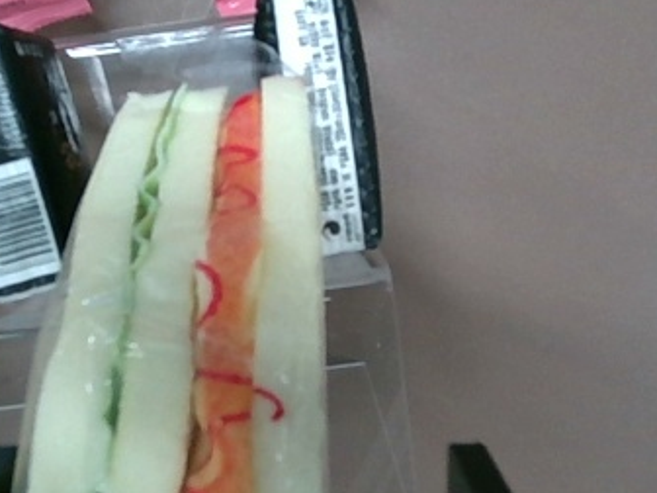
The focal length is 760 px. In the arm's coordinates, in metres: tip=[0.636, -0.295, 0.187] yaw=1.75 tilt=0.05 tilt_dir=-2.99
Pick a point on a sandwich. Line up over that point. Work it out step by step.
Sandwich: pixel (186, 392)
Going straight down, the gripper lands at: (244, 455)
Gap right in the picture ≈ -0.009 m
Gap up in the picture ≈ 0.020 m
Picture right, in the arm's axes = (cos(yaw), sin(yaw)) = (cos(1.75), sin(1.75)) = (-0.178, 0.984)
Picture up, in the arm's axes = (-sin(yaw), cos(yaw)) = (-0.984, -0.178)
Move = gap right × picture right + gap up × picture up = -0.009 × (-0.178, 0.984) + 0.020 × (-0.984, -0.178) = (-0.018, -0.012) m
Goal = tip + move = (0.636, -0.295) + (-0.018, -0.012) = (0.618, -0.307) m
Length of the move = √((-0.018)² + (-0.012)²) = 0.022 m
Lined up to begin with (within 0.02 m)? 0.022 ≥ 0.02, so no
